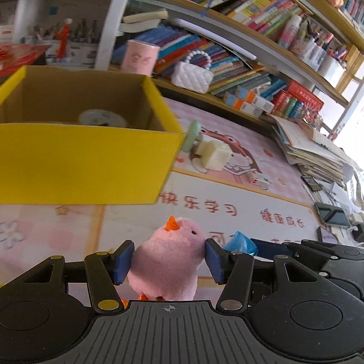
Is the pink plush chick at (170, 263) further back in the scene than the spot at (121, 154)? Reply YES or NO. NO.
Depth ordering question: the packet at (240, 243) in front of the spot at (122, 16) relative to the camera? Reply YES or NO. YES.
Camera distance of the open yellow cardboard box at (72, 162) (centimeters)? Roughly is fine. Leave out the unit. 19
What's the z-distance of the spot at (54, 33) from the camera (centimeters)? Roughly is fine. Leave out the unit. 56
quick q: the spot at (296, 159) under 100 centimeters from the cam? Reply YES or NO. YES.
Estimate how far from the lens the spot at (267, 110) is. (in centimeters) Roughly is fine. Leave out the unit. 70
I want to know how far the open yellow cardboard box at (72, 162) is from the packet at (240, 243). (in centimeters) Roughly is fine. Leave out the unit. 19
